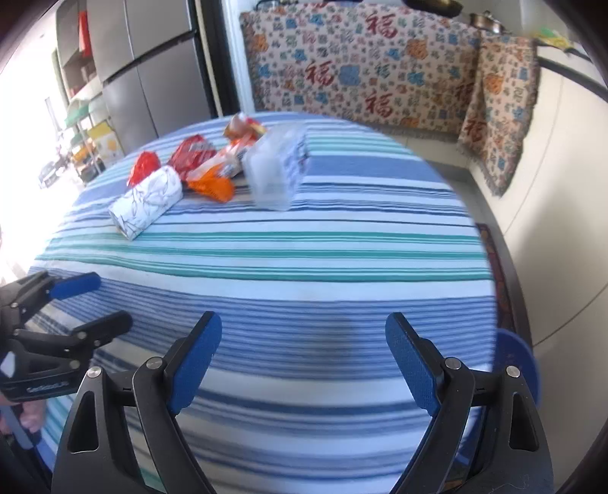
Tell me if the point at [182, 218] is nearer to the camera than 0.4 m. yes
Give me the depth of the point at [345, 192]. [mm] 210 mm
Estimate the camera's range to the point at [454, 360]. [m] 0.066 m
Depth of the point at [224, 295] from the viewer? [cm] 15.1 cm
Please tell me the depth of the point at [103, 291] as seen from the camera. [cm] 16.0 cm
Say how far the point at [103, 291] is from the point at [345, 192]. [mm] 251 mm
